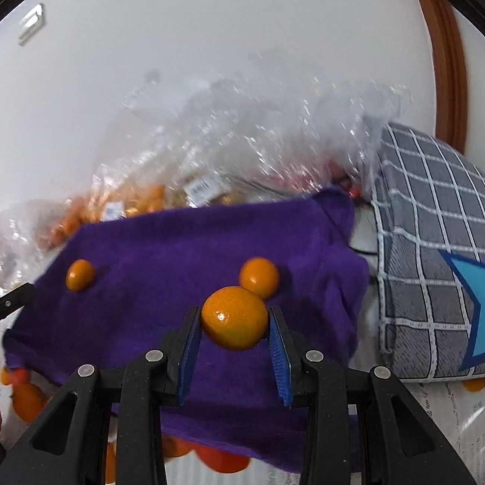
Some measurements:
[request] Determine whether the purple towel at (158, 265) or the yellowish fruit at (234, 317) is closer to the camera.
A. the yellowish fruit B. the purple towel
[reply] A.
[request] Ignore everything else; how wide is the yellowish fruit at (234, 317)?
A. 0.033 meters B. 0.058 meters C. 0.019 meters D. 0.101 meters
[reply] A.
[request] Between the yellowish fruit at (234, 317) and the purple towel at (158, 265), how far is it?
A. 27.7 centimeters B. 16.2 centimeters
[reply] B.
